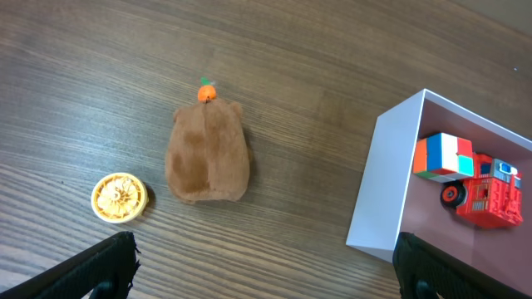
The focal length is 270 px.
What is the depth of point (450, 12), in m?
0.49
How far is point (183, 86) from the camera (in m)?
0.34
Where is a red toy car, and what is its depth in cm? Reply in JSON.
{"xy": [483, 196], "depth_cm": 32.6}
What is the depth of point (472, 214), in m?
0.34
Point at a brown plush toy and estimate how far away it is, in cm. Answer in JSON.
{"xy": [208, 158], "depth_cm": 24.9}
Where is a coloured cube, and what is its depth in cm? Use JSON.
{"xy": [444, 150], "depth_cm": 33.9}
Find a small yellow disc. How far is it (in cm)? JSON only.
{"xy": [119, 198], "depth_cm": 27.0}
